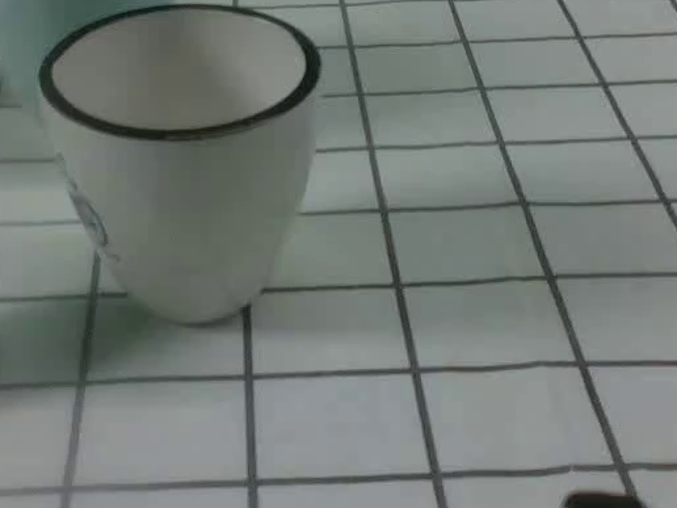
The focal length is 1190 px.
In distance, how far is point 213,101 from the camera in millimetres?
359

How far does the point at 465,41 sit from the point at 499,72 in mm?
30

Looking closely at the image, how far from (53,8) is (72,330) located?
10.8cm

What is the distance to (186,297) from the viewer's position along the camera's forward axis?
0.340 m

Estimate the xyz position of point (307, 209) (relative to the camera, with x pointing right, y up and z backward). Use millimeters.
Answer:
(-10, 15, -401)

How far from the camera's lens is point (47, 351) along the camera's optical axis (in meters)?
0.344

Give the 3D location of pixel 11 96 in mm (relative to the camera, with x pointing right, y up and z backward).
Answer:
(-127, 61, -460)

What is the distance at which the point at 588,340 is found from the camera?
0.349m

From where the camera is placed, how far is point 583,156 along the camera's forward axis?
42.8 centimetres

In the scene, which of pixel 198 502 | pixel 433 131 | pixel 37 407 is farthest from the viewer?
pixel 433 131

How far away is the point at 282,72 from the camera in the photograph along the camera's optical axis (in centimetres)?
33.9

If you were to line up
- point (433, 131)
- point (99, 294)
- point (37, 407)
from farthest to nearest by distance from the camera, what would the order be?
point (433, 131) → point (99, 294) → point (37, 407)

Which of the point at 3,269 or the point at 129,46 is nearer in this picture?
the point at 129,46

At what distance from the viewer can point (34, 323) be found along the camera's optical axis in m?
0.353

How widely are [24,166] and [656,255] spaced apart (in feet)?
0.717

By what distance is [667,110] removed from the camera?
1.486 ft

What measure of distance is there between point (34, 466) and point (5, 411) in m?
0.023

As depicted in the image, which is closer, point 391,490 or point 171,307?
point 391,490

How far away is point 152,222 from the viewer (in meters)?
0.313

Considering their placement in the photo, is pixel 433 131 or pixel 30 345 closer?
pixel 30 345

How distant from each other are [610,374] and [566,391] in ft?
0.049

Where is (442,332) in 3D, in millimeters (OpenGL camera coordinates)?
(31, -23, -352)

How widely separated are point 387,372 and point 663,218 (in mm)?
120
